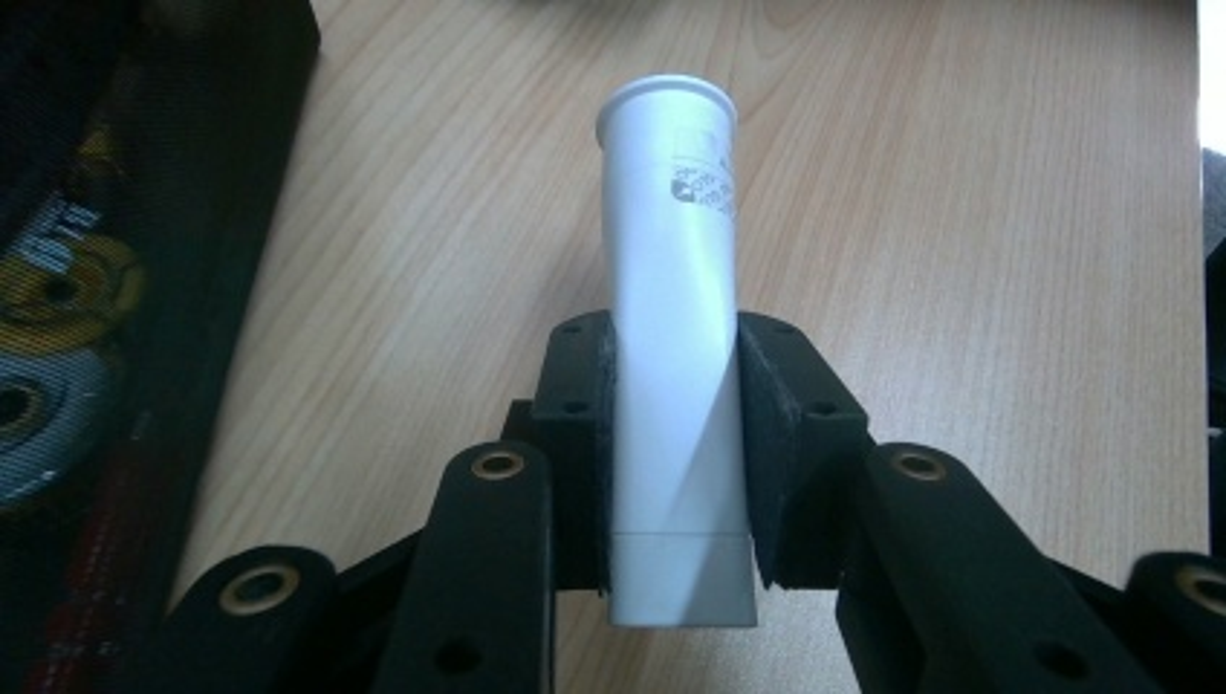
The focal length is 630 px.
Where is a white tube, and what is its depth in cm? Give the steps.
Pixel: (672, 331)
Opposite edges: (661, 76), (683, 625)
Apparent size = √((683 - 661)² + (625 - 76)²) = 549 px
True size ≈ 9.1 cm
Distance = focal length · true size / apparent size = 630 · 9.1 / 549 = 10.4 cm
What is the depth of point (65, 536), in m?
0.115
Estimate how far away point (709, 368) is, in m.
0.095
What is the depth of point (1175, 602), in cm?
5.5
